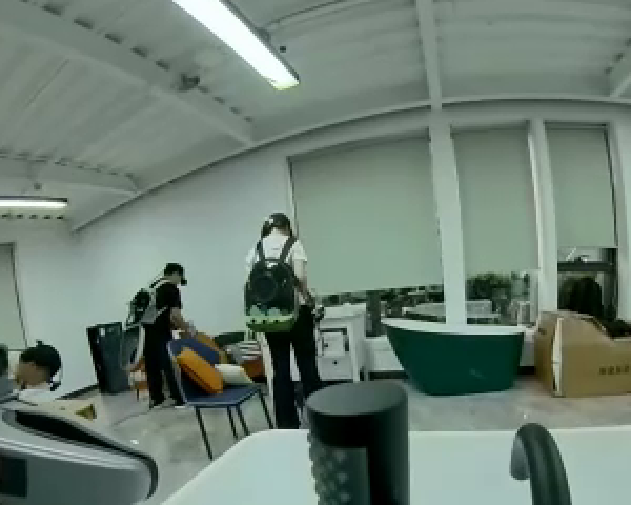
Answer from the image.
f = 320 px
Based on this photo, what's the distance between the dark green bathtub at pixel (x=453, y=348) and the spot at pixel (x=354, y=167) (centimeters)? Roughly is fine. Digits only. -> 206
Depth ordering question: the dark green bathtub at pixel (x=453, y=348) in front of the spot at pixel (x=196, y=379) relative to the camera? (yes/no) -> no
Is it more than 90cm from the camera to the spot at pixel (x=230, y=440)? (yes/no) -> yes
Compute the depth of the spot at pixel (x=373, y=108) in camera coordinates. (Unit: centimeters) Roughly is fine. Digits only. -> 296
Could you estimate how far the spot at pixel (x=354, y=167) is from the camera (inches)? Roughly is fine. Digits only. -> 132
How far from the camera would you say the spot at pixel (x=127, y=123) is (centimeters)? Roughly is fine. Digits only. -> 288
